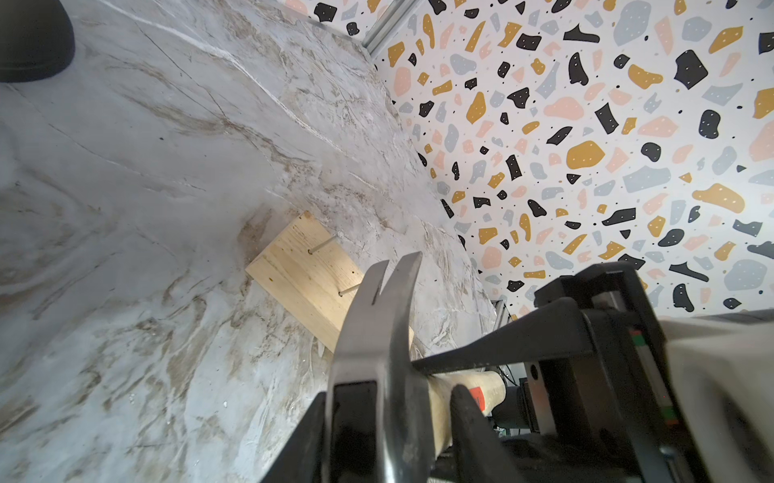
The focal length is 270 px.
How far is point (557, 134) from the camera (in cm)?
58.8
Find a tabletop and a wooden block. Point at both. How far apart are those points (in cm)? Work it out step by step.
Tabletop: pixel (146, 217), depth ≈ 21.5 cm
Wooden block: pixel (288, 272), depth ≈ 24.8 cm
Difference in the image plane ≈ 11.0 cm
Depth difference = 24.8 - 21.5 = 3.3 cm
Straight-line distance = √(difference in the image plane² + depth difference²) = √(11.0² + 3.3²) = 11.5 cm
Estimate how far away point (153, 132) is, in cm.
23.9
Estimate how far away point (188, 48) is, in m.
0.29
